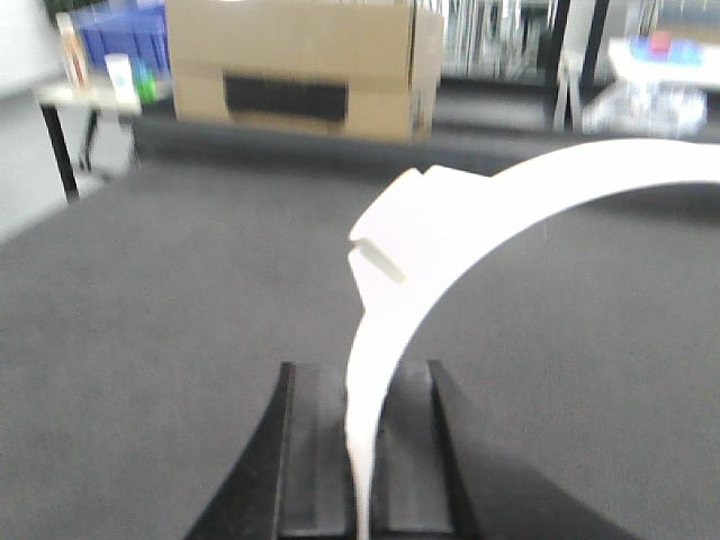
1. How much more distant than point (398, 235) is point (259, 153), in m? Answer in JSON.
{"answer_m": 0.915}
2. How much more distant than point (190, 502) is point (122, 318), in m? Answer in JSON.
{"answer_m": 0.207}
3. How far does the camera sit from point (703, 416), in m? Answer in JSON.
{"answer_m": 0.506}
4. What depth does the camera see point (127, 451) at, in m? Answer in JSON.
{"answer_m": 0.473}
